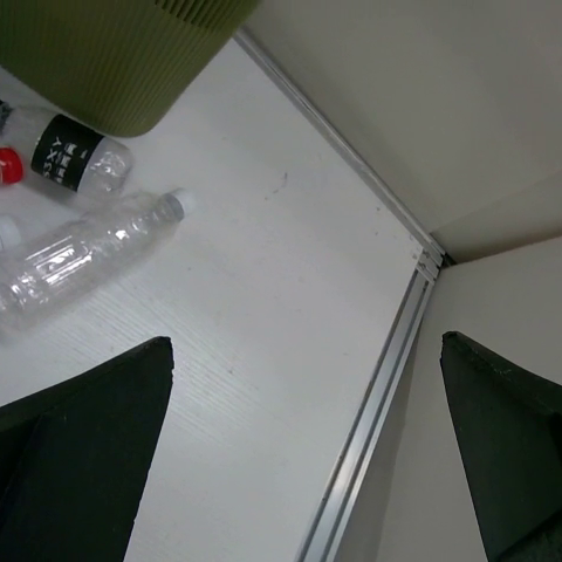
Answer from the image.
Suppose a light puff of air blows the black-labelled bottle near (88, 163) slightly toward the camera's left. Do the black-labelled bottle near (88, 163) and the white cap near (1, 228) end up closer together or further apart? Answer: Closer together.
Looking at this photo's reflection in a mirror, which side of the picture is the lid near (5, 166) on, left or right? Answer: Right.
